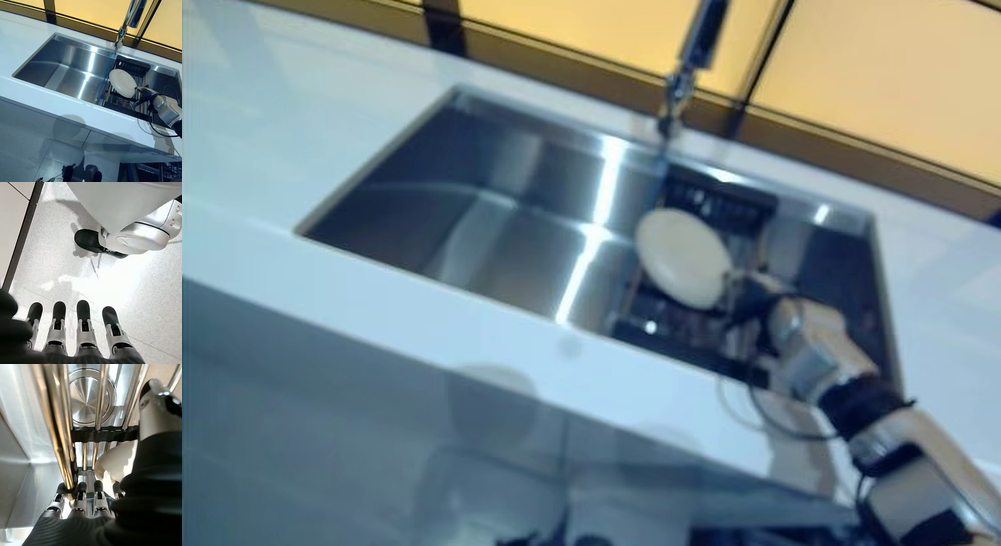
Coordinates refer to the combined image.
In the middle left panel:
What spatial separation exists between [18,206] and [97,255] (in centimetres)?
29.8

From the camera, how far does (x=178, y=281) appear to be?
60.3 cm

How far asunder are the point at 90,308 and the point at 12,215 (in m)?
0.40

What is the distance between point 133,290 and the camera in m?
0.60

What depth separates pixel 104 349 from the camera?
0.61m

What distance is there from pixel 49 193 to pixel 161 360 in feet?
2.28

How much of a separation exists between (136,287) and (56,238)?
329 mm

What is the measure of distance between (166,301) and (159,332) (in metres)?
0.11

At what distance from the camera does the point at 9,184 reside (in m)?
0.40

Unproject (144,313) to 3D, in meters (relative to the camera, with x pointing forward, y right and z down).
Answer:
(0.609, 0.179, 0.137)

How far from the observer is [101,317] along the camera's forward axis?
0.61 metres

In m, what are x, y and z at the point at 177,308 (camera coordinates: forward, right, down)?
(0.609, 0.275, 0.117)

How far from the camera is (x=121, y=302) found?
0.61 m

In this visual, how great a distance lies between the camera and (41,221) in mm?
596

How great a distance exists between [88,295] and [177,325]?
0.988 ft

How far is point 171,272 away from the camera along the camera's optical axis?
1.971 feet

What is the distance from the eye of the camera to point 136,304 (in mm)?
607

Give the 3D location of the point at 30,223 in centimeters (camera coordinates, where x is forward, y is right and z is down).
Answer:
(59.5, -22.3, -18.4)
